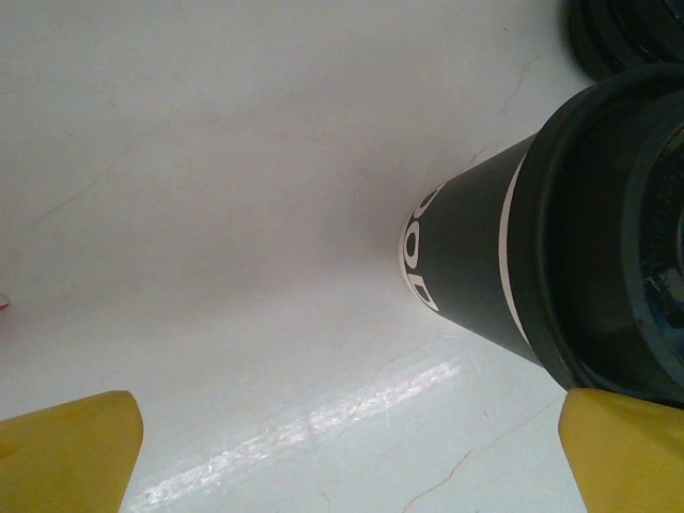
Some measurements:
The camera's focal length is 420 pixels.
1. Calculate the distance from the coffee located at (513, 257) to the surface at (323, 395).
0.123 m
2. What's the depth of the coffee located at (513, 257) in this frame?
0.092 m
3. How far does the camera sit from the surface at (603, 182)?
0.081 m
4. Depth reading at the surface at (348, 166)?
0.190 m
5. Which one's further back, the surface at (322, 158) or the surface at (123, 447)?
The surface at (322, 158)
6. Okay, the surface at (656, 265) versus the surface at (323, 395): which one's closer to the camera?
The surface at (656, 265)
